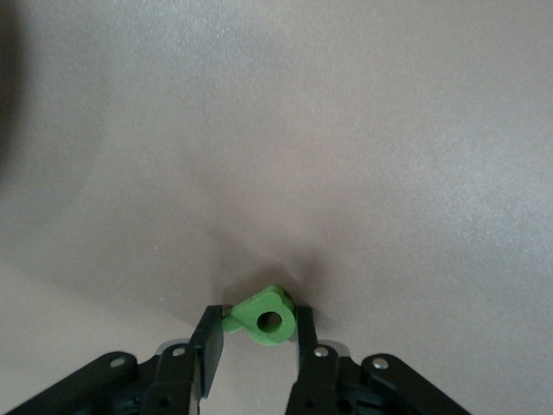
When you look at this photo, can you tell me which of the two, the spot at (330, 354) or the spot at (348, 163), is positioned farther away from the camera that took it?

spot at (348, 163)

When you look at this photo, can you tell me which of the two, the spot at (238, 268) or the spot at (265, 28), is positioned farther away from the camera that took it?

spot at (238, 268)

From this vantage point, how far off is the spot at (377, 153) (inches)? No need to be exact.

5

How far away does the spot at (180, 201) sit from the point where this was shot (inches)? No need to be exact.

6

